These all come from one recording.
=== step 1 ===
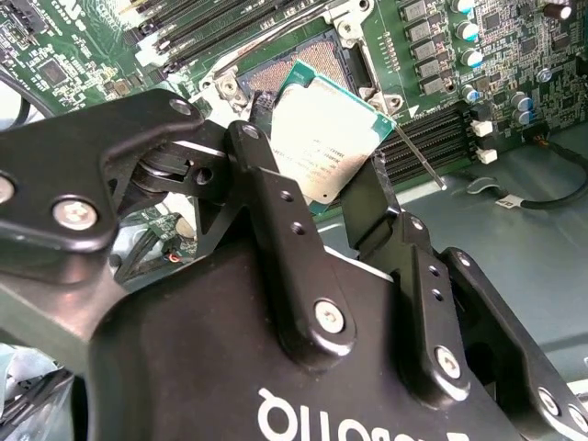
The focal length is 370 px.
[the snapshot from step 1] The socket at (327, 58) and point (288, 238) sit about 15.1 cm from each other.
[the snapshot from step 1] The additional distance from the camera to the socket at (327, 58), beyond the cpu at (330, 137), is 5.0 cm.
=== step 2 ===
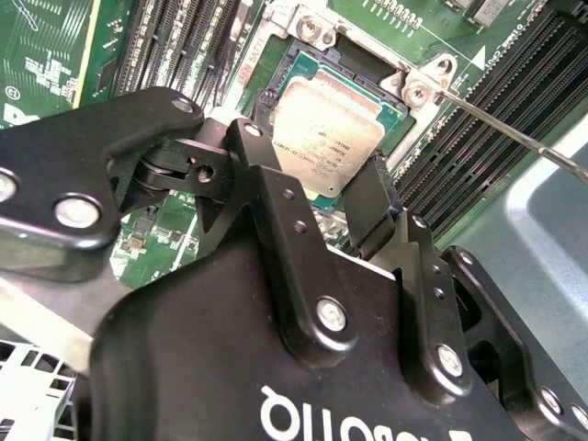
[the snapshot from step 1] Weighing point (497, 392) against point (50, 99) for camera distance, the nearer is point (497, 392).
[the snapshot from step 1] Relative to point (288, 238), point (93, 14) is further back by 10.7 cm.
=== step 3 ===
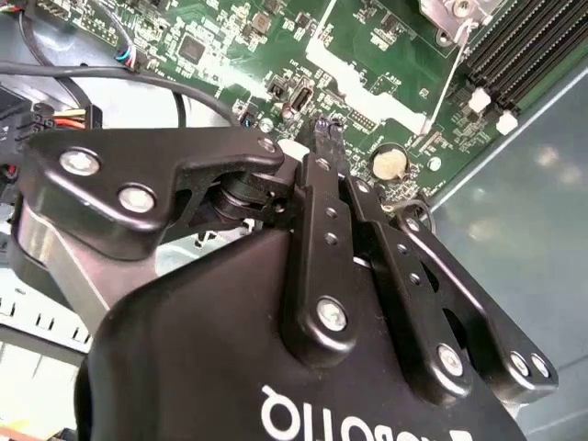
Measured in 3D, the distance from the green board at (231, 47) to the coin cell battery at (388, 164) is 11.0 cm.
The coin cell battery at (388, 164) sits 21.9 cm from the camera.
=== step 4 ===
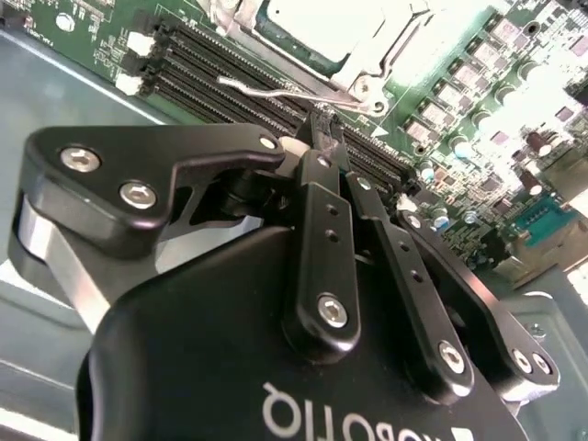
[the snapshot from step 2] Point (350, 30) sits 12.4 cm from the camera.
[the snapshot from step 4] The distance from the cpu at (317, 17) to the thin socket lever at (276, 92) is 3.9 cm.
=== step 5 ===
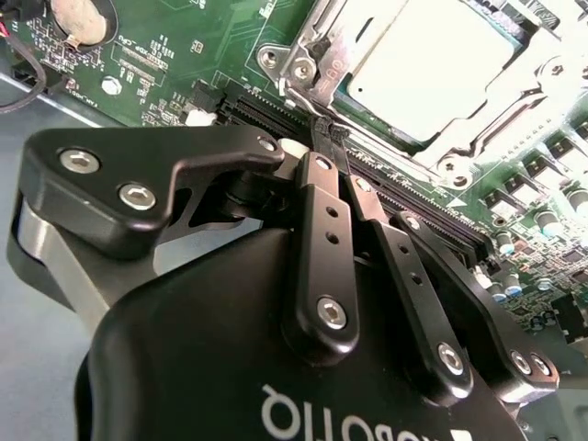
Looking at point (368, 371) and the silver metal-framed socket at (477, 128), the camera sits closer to point (368, 371).
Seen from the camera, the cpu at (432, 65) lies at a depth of 12.1 cm.
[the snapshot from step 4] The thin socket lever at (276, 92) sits 17.6 cm from the camera.
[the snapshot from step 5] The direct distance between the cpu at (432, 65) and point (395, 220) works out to 5.4 cm.
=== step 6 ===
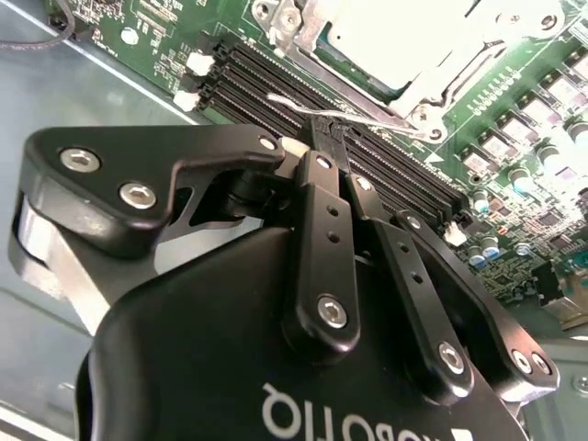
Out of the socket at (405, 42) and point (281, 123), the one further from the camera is point (281, 123).
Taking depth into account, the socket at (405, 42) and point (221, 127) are 8.4 cm apart.
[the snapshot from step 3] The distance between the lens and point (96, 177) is 7.2 cm.
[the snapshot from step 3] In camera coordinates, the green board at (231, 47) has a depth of 18.8 cm.
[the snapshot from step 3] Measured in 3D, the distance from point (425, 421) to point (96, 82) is 23.5 cm.
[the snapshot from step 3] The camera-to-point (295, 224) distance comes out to 9.8 cm.
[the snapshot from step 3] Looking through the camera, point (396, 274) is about 9.1 cm away.
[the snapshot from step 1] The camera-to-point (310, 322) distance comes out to 6.4 cm.
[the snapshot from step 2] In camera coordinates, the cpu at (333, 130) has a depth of 14.1 cm.
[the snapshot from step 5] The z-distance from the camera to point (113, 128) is 8.6 cm.
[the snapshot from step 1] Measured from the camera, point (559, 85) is 21.1 cm away.
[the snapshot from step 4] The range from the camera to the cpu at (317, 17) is 15.1 cm.
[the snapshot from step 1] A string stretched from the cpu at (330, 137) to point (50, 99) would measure 17.4 cm.
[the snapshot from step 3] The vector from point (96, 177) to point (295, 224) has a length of 4.9 cm.
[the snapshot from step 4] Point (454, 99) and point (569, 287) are 10.4 cm apart.
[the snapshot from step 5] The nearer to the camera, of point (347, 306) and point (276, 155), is point (347, 306).
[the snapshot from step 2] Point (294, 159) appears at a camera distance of 14.8 cm.
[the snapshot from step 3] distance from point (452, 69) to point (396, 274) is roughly 14.3 cm
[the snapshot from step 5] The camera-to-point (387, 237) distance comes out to 10.5 cm.
